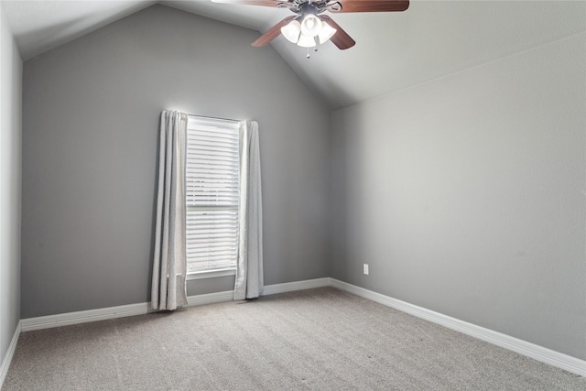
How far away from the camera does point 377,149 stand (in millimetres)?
4578

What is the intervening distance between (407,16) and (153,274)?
11.6 feet

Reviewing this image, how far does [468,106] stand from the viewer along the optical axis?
11.6ft

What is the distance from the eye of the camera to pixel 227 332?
3.53 meters

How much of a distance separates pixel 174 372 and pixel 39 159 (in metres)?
2.37

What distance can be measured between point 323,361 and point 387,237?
1902 millimetres

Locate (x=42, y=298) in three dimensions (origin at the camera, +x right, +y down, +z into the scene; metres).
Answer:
(-2.36, 0.97, 3.59)

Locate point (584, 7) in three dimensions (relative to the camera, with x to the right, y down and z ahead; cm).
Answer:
(201, -129, 263)

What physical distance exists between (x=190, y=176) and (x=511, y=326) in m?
3.46

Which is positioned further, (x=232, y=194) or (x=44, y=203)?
(x=232, y=194)

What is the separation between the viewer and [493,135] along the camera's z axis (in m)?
3.33

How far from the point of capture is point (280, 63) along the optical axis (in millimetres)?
4977

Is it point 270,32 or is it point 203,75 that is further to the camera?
point 203,75

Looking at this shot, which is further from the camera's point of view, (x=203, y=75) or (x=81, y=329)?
(x=203, y=75)

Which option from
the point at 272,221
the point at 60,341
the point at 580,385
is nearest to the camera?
the point at 580,385

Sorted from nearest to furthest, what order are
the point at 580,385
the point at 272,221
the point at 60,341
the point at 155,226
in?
the point at 580,385, the point at 60,341, the point at 155,226, the point at 272,221

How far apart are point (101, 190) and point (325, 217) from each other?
9.29 ft

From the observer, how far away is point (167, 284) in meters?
4.07

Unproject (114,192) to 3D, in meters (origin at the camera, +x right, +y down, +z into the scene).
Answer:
(-1.83, -0.03, 3.92)

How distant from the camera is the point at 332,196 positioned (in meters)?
5.31

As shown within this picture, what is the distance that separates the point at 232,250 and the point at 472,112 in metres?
3.00

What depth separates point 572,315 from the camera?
282 cm

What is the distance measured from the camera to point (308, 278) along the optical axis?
5180mm
